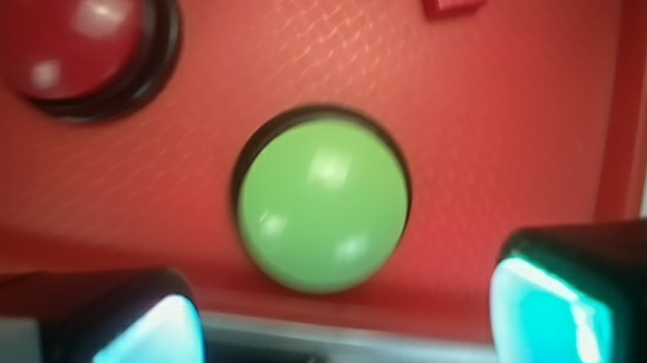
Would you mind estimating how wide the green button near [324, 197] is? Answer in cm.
7.4 cm
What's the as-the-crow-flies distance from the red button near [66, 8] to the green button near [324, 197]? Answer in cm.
13.1 cm
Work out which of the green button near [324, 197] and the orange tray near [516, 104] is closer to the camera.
The green button
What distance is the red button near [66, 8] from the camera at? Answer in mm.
152 mm
